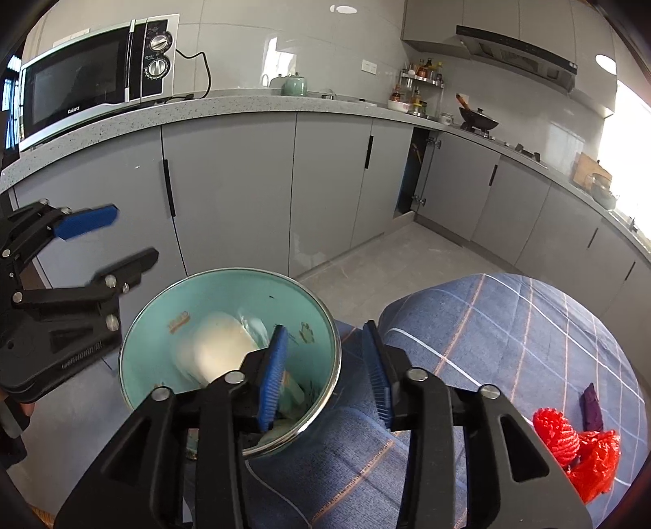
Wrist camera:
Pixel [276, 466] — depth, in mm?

About 134 mm from the camera.

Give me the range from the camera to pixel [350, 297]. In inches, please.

It's roughly 44.8 in from the lens.

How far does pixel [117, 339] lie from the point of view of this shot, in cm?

9.3 cm.

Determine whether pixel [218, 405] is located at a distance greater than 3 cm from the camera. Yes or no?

yes

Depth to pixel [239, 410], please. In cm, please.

Somewhere near 6.4 cm.

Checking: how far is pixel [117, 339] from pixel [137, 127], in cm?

Looks like 49.5 cm.

